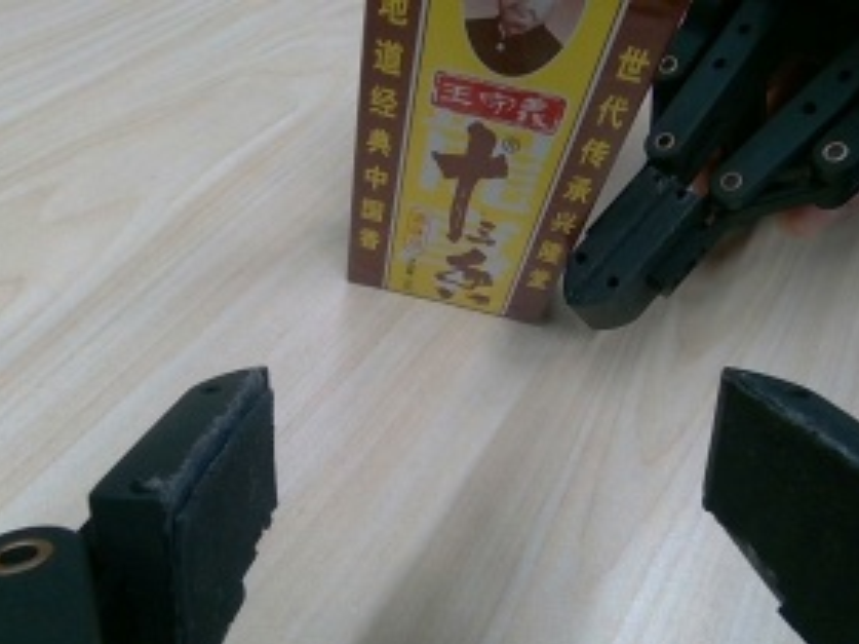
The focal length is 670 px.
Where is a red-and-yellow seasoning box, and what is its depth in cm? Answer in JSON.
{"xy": [503, 81], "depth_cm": 14.5}
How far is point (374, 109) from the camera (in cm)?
15.5
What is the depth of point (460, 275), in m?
0.191
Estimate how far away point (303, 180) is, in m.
0.221
